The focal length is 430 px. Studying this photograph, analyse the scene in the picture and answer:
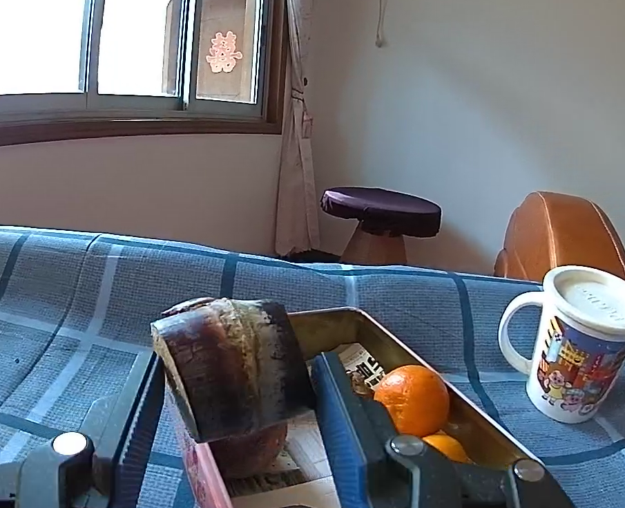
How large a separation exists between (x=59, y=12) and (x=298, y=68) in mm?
1393

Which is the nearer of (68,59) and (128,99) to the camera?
(68,59)

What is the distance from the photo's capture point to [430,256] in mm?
2475

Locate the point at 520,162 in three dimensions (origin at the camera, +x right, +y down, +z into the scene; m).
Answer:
(1.180, -0.493, 2.135)

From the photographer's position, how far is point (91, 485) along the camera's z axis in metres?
0.063

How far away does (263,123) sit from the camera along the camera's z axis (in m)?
2.173

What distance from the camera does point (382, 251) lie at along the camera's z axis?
205.5 centimetres

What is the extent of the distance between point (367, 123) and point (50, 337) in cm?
237.8

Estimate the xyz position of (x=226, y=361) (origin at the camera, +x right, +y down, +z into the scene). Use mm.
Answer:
(-21, 27, 101)

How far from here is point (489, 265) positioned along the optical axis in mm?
2341

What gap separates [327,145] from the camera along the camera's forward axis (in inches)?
100.86

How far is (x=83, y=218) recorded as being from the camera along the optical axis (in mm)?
1307

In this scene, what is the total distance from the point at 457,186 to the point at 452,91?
1.757 ft

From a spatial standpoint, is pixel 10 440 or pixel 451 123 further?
pixel 451 123

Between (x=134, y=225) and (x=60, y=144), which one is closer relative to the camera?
(x=60, y=144)

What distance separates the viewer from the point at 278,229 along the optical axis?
2.484 m

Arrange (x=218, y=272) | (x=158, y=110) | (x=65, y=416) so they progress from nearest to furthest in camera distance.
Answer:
1. (x=65, y=416)
2. (x=218, y=272)
3. (x=158, y=110)

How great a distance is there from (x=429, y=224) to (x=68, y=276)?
5.986 ft

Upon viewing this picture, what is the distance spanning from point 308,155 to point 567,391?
7.363 ft

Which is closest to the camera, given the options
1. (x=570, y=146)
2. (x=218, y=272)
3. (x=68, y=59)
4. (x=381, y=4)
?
(x=218, y=272)

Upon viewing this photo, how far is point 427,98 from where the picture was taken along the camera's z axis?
7.432 feet

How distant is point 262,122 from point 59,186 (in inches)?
47.69

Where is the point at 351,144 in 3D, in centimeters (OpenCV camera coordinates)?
(24.6, -65.8, 250.8)
